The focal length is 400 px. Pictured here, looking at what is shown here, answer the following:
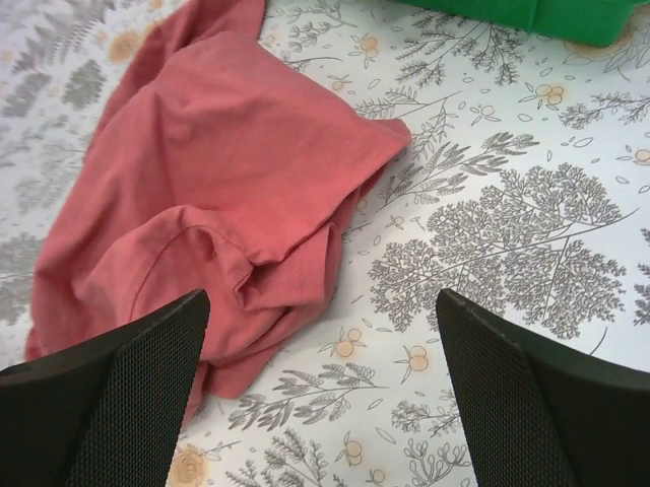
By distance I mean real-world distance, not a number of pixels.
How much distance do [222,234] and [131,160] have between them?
0.260 feet

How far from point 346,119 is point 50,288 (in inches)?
9.13

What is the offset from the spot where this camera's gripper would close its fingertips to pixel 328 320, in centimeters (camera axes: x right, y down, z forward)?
(0.3, 2.9, 11.8)

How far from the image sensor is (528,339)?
3.79 inches

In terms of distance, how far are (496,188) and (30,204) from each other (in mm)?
429

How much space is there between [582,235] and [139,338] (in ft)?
0.786

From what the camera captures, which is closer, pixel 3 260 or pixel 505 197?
pixel 505 197

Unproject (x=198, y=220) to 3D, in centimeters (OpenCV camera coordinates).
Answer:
(-8.0, -1.7, 25.0)

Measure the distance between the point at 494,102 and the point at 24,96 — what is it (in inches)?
19.56

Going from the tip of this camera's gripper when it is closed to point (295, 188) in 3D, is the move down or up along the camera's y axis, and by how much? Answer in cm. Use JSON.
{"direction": "up", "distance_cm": 5.7}

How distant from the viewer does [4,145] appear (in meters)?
0.437

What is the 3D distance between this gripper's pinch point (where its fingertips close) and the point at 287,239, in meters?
0.104

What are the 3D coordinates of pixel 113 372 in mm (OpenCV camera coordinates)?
(-45, 26, 84)

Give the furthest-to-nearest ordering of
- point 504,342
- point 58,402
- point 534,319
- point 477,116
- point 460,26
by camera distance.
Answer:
point 460,26
point 477,116
point 534,319
point 504,342
point 58,402

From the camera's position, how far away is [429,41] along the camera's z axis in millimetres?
299

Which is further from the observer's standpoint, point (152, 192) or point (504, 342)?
point (152, 192)

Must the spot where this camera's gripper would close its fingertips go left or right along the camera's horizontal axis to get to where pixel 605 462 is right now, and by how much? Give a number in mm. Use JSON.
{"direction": "right", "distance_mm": 45}

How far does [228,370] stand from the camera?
0.269 meters

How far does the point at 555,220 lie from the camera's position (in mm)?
238

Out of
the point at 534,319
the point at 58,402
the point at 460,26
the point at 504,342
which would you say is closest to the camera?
the point at 58,402

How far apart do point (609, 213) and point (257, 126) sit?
217mm

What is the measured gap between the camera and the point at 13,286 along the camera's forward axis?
0.372m

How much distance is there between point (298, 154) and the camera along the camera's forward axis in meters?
0.251

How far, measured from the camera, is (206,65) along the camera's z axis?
0.261 metres

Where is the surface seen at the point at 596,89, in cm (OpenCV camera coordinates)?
(17.2, -10.1, 25.1)

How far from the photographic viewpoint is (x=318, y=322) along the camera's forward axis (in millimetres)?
269

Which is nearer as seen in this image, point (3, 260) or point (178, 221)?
point (178, 221)
